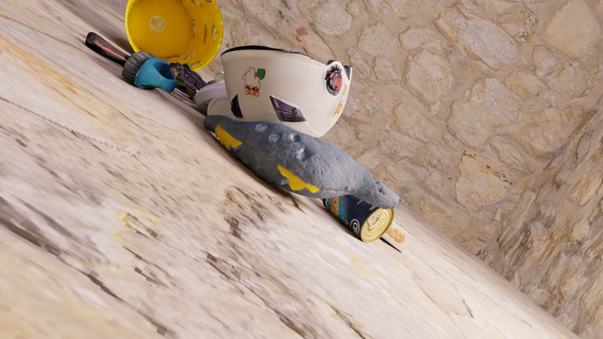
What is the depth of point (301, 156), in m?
0.631
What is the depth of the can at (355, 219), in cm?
76.1
